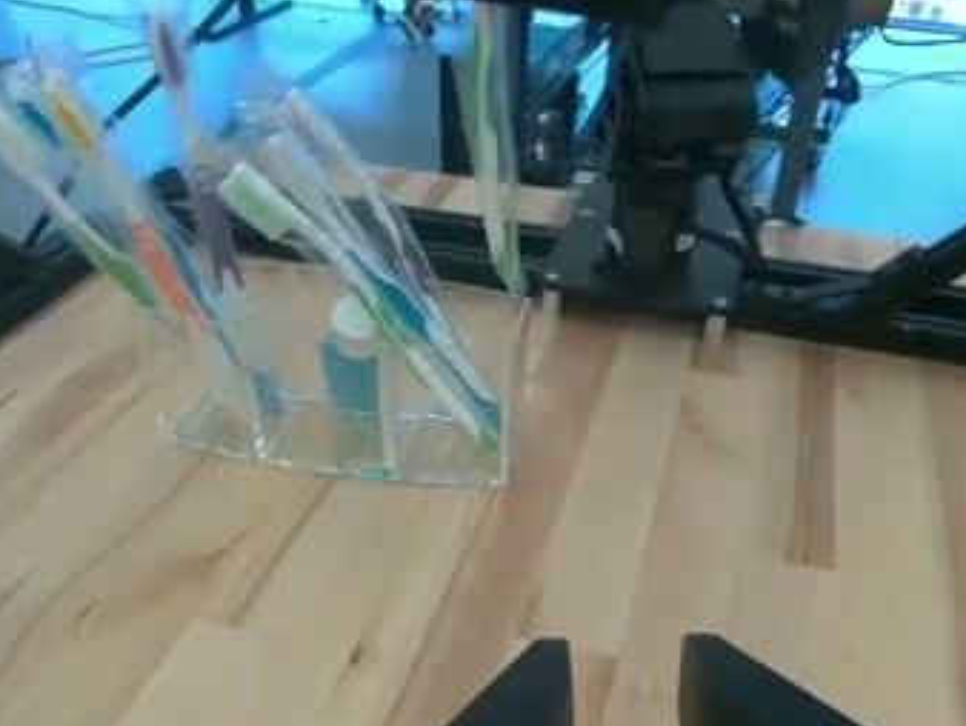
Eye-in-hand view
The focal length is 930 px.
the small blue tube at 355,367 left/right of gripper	Left
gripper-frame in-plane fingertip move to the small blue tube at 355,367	0.102 meters left / 0.034 meters down
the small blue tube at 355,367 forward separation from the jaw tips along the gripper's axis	0.333 meters
